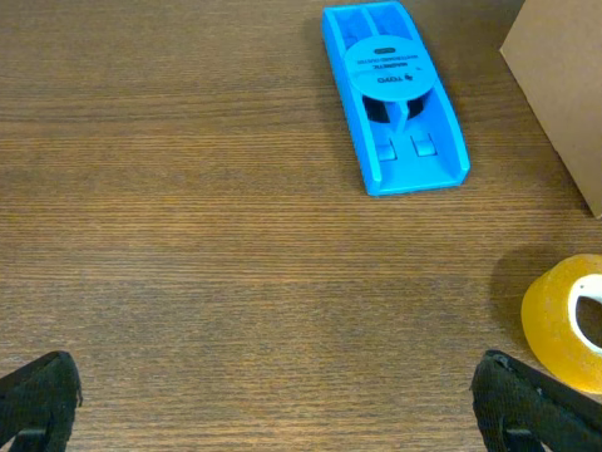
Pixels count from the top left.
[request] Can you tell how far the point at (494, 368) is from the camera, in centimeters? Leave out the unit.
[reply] 8.9
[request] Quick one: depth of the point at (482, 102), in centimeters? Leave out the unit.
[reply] 25.9
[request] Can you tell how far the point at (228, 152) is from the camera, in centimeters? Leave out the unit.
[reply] 24.0
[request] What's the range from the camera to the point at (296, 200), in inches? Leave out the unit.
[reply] 8.8
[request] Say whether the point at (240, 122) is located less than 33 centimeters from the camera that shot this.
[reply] Yes
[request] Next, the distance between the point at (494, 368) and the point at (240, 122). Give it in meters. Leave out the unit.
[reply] 0.203
